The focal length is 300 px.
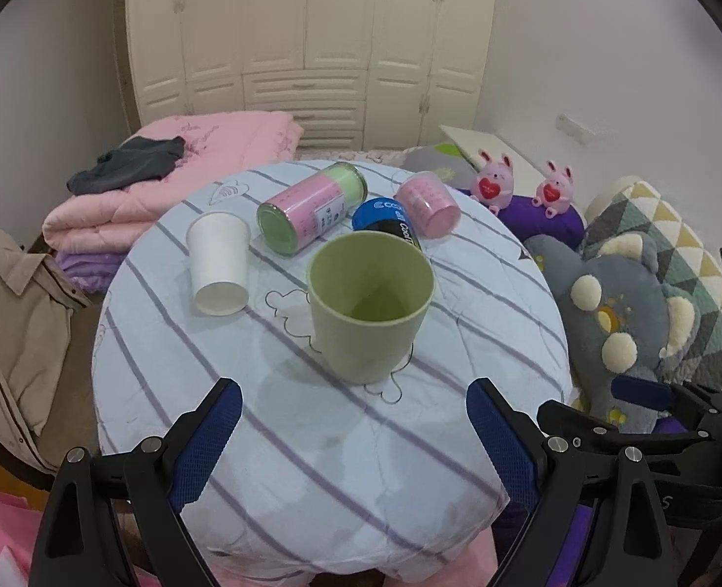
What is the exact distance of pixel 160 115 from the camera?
1473mm

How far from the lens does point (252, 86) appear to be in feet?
4.917

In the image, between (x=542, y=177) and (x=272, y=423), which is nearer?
(x=272, y=423)

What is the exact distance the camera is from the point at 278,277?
31.2 cm

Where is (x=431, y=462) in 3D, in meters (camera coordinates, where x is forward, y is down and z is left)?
(0.194, 0.124, -0.053)

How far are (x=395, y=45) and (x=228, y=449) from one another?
6.794 feet

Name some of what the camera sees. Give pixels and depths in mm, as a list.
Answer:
- pink-green can [310,208]: 310 mm
- pink cup [430,203]: 344 mm
- round striped table [339,447]: 200 mm
- light green cup [371,309]: 244 mm
- white paper cup [219,265]: 246 mm

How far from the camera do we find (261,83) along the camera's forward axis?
4.902 feet

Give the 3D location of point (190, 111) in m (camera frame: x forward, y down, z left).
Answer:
(1.519, -1.221, 1.122)

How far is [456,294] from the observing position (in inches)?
12.23

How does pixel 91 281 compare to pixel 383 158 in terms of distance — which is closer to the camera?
pixel 91 281

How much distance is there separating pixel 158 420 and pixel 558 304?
86.2cm

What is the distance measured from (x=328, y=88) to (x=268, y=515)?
80.40 inches

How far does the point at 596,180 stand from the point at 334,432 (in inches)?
51.43

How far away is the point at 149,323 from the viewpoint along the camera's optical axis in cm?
25.3

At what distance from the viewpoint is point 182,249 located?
1.079 feet

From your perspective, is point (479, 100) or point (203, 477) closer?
point (203, 477)

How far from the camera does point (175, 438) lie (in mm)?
68
